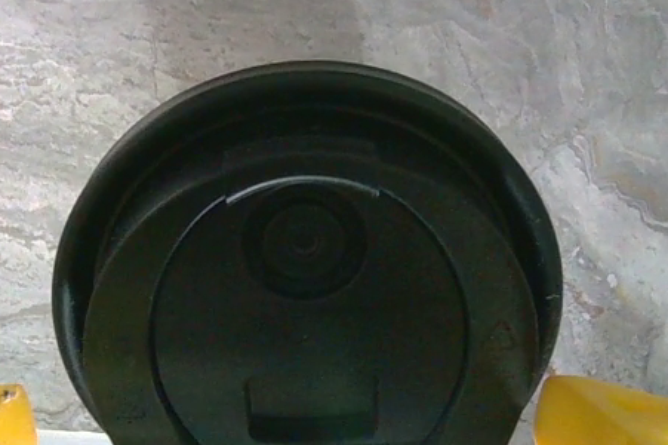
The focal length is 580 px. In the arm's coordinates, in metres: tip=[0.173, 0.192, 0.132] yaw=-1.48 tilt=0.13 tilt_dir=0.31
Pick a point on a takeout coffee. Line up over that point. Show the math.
Takeout coffee: pixel (307, 295)
Spot straight below the gripper: (285, 409)
Gap right in the image ≈ 0.004 m
Gap up in the image ≈ 0.021 m
Image right, in the arm's axes = (cos(yaw), sin(yaw)) = (cos(-1.48), sin(-1.48)) = (0.091, -0.996)
Image up, in the arm's axes = (-sin(yaw), cos(yaw)) = (0.996, 0.091)
Move = gap right · image right + gap up · image up = 0.004 · (0.091, -0.996) + 0.021 · (0.996, 0.091) = (0.021, -0.002) m
Target = tip + move = (0.173, 0.192) + (0.021, -0.002) = (0.194, 0.190) m
Length of the move = √(0.021² + (-0.002)²) = 0.021 m
Lined up before moving (within 0.02 m)? 0.021 ≥ 0.02, so no
